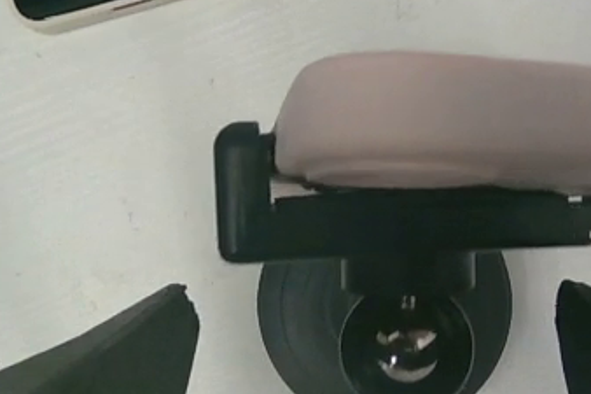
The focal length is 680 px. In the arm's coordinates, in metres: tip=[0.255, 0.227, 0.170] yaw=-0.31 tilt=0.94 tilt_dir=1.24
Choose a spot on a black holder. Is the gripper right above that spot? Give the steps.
Black holder: pixel (319, 291)
Spot straight below the gripper: (375, 301)
Error right in the image ≈ -0.022 m
Error up in the image ≈ -0.005 m
Image right, in the arm's axes = (cos(yaw), sin(yaw)) = (cos(-0.31), sin(-0.31)) = (0.952, -0.305)
Image up, in the arm's axes = (-sin(yaw), cos(yaw)) = (0.305, 0.952)
Move = error right * image right + error up * image up = -0.022 * (0.952, -0.305) + (-0.005) * (0.305, 0.952) = (-0.022, 0.002) m
Goal = tip + move = (0.255, 0.227) + (-0.022, 0.002) = (0.233, 0.229) m
Distance to move = sqrt((-0.022)^2 + 0.002^2) = 0.022 m
Lined up (within 0.02 m)? 0.022 >= 0.02, so no
